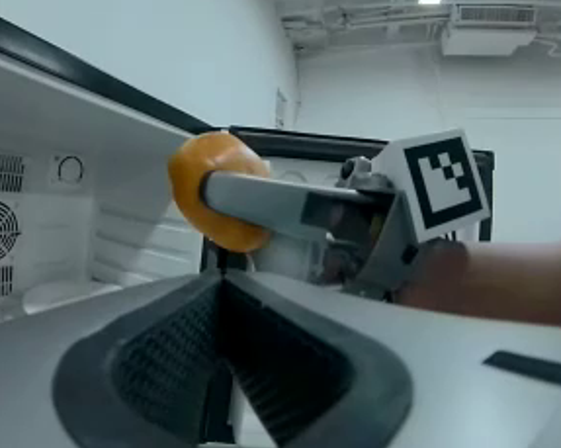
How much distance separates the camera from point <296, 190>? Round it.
The camera is 0.18 m from point <296, 190>.
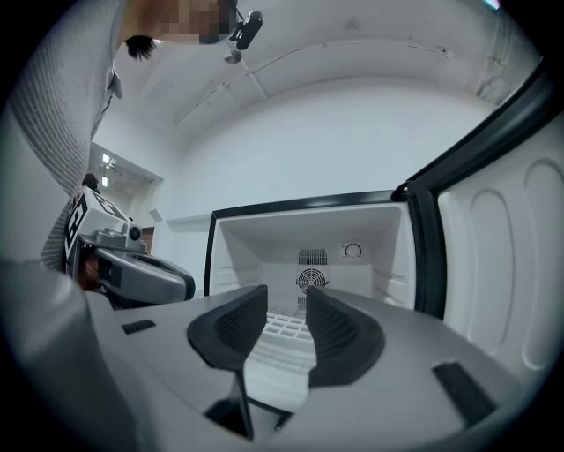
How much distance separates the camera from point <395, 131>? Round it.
The camera is 0.75 m from point <395, 131>.
